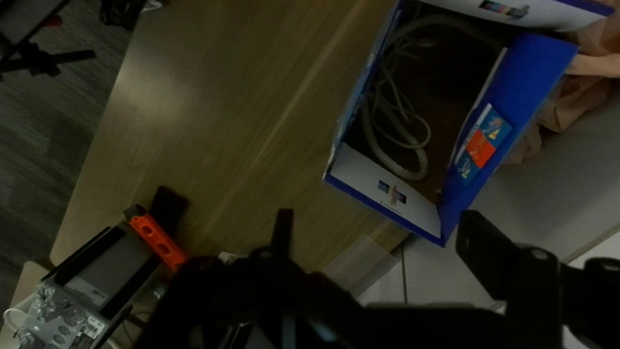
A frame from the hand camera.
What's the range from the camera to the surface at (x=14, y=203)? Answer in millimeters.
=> About 1941 mm from the camera.
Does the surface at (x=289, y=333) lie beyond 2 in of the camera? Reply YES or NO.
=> YES.
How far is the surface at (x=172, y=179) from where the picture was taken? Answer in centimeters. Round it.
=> Estimated at 73 cm.
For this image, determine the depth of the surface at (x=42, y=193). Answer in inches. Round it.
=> Around 74 in.
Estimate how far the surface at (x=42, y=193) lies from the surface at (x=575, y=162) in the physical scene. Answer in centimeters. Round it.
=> approx 227 cm
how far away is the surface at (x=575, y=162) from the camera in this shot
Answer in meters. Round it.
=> Its depth is about 0.47 m.
